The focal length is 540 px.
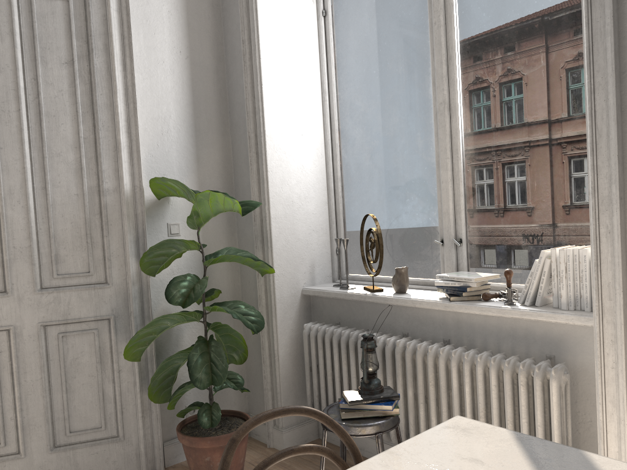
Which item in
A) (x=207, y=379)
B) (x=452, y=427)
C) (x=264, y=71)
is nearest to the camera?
(x=452, y=427)

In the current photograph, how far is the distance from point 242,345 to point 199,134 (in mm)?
1279

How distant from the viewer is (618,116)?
1692mm

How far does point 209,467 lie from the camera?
2.73 m

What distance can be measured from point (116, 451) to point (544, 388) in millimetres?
2238

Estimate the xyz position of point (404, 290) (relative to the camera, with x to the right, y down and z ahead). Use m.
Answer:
(0.47, 0.26, 2.82)

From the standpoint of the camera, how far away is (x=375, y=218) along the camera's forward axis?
2907 millimetres

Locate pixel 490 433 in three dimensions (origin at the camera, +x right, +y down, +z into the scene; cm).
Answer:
(46, 51, 142)

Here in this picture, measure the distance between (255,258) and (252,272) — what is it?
1.63 feet

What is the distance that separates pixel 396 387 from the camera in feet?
8.86

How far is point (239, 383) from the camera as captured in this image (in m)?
2.80

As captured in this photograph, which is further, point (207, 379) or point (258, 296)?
point (258, 296)

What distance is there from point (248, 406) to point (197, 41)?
228 centimetres

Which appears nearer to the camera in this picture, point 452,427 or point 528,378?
point 452,427

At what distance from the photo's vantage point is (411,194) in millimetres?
3003

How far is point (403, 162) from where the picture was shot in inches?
119

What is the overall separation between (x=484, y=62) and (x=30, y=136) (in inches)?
91.8

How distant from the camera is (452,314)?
8.44 feet

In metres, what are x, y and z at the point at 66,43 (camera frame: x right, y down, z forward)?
(-1.31, -1.04, 2.88)

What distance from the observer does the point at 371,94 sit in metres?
3.17

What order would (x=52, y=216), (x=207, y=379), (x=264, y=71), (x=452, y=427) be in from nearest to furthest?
(x=452, y=427) → (x=207, y=379) → (x=52, y=216) → (x=264, y=71)

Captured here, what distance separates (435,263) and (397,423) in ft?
3.12

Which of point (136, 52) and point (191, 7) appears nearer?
point (136, 52)
